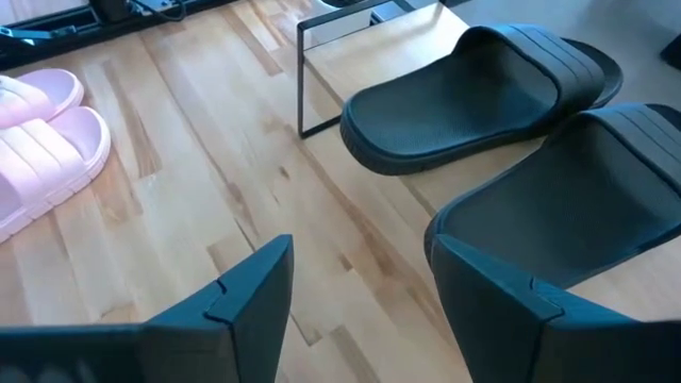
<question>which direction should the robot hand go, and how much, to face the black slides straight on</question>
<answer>12.0 centimetres to the right, 3.1 centimetres up</answer>
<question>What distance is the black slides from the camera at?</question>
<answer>approx. 31.6 centimetres</answer>
